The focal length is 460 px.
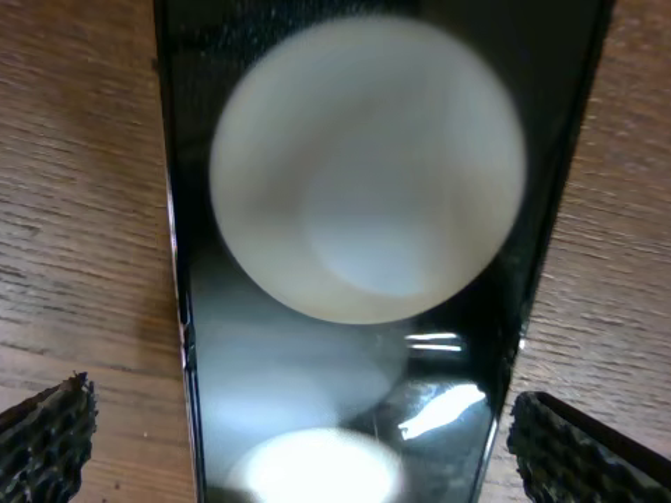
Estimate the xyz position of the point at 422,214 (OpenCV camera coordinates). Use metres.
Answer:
(0.018, -0.008, 0.094)

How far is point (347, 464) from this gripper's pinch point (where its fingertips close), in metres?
0.032

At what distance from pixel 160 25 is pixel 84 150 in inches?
1.15

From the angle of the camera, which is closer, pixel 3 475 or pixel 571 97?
pixel 3 475

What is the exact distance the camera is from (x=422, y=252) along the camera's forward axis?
97 millimetres

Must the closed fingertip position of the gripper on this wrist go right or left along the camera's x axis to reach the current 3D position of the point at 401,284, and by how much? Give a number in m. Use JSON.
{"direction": "right", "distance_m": 0.020}

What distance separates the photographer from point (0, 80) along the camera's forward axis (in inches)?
3.30

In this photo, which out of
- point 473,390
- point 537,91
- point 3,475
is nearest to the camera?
point 3,475

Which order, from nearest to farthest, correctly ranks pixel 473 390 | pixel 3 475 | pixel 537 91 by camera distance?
1. pixel 3 475
2. pixel 537 91
3. pixel 473 390

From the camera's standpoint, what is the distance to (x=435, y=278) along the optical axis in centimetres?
9.9

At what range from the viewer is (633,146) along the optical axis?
9.3 centimetres

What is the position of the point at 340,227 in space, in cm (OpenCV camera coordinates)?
(0.1, -0.5, 9.4)

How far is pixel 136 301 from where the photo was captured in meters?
0.103

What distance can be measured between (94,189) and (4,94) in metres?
0.024

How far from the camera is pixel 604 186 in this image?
9.6cm

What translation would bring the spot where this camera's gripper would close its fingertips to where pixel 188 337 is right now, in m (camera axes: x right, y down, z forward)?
(-0.029, -0.014, 0.009)

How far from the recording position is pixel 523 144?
0.091 m

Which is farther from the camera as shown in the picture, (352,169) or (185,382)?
(185,382)

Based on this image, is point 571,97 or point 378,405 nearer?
point 571,97

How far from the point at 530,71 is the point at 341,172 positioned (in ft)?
0.129

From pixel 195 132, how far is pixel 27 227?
0.146 feet

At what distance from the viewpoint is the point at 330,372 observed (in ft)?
0.351

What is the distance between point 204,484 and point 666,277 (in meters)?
0.125

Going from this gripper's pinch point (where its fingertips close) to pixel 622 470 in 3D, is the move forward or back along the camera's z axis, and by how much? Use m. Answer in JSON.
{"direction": "back", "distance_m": 0.026}

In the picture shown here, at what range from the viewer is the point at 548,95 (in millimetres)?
87

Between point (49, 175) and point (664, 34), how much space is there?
0.122 meters

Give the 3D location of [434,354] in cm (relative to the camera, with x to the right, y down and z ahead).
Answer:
(2.3, 2.4, 10.6)
